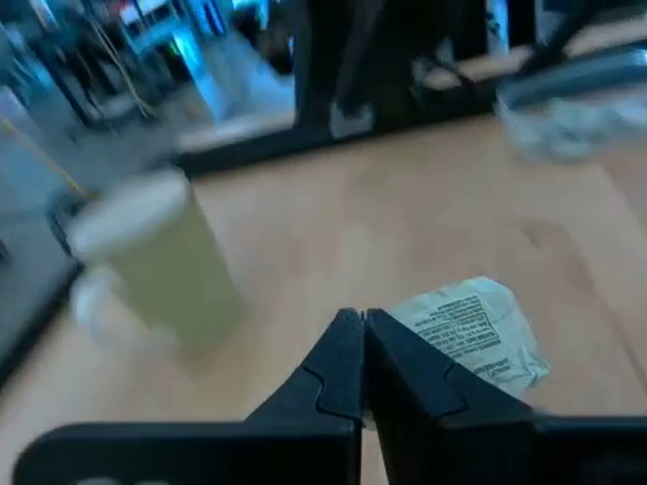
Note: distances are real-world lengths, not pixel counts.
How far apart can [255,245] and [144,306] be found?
0.15m

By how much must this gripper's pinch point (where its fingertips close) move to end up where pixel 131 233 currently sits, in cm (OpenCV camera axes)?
(-13.7, -2.6, 18.0)

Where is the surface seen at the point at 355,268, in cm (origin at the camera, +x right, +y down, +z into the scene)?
(2.7, 2.3, 37.4)

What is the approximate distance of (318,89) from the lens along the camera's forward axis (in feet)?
0.75

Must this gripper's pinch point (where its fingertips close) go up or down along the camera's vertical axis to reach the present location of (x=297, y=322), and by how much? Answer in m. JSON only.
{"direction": "down", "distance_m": 0.043}

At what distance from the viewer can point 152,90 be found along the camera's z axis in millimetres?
4408

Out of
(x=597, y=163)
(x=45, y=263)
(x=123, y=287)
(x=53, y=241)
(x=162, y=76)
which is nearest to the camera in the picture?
(x=123, y=287)

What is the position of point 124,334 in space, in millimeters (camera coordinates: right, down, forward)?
(-183, 85, 396)

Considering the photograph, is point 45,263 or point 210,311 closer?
point 210,311

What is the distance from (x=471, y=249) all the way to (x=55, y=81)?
189.55 inches

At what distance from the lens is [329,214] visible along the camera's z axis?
0.45 meters

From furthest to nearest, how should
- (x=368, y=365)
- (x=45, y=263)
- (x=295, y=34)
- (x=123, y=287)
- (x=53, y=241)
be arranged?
1. (x=53, y=241)
2. (x=45, y=263)
3. (x=123, y=287)
4. (x=295, y=34)
5. (x=368, y=365)

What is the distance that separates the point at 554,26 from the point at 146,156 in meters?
3.35

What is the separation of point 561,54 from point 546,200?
7.76 inches

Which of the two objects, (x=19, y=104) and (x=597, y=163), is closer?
(x=597, y=163)

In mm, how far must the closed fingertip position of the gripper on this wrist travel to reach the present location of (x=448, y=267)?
249

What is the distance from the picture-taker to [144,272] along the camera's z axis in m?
0.30

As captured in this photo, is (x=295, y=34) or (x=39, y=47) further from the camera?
(x=39, y=47)

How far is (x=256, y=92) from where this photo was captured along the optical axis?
3731mm

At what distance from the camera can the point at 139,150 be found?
355.4 cm

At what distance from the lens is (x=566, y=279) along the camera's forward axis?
299 mm

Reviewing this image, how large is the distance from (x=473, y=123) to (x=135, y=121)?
433.9 centimetres

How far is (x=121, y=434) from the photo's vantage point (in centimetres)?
3.5

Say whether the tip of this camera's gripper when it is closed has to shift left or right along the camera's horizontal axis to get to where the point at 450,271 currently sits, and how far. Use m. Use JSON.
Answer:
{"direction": "right", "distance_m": 0.089}

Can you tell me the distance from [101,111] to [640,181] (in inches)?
189.03

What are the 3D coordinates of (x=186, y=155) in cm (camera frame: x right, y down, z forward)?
(-20.6, -13.1, 65.6)

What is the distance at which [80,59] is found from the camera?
4012mm
